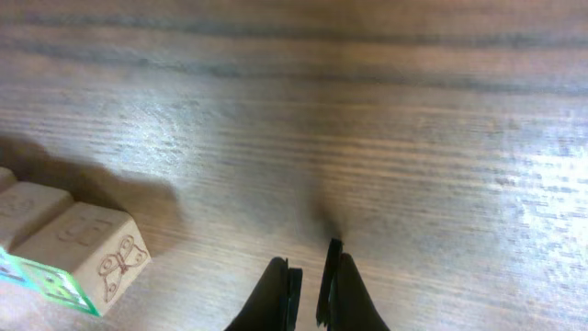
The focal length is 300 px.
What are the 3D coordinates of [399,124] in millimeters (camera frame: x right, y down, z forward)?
(26, -10, 72)

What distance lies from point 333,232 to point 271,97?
0.048 meters

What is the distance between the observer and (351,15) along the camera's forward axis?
2.44 inches

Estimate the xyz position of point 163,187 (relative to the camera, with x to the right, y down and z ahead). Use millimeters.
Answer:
(-48, 8, 110)

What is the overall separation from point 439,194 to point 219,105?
65 millimetres

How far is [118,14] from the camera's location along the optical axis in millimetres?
77

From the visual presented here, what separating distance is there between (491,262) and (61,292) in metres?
0.149

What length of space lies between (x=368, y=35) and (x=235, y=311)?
0.452 feet

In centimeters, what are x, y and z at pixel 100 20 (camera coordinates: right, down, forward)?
(-5.2, -3.9, 8.0)

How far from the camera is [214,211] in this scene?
110 mm

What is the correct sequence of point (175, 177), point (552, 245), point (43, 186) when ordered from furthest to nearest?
1. point (43, 186)
2. point (175, 177)
3. point (552, 245)

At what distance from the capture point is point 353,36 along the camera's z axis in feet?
0.210

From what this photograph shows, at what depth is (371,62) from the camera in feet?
0.216

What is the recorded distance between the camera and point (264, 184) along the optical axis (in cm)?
9.5

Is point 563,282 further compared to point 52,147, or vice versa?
point 52,147

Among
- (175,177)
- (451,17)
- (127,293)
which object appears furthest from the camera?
(127,293)

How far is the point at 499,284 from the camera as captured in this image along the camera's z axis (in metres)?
0.090

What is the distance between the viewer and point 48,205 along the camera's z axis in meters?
0.121

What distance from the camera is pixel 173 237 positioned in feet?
0.416

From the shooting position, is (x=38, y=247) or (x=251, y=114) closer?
(x=251, y=114)

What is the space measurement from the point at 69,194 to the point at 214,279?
7.3 centimetres

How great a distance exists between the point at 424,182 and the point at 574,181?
1.24 inches

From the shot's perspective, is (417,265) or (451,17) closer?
(451,17)
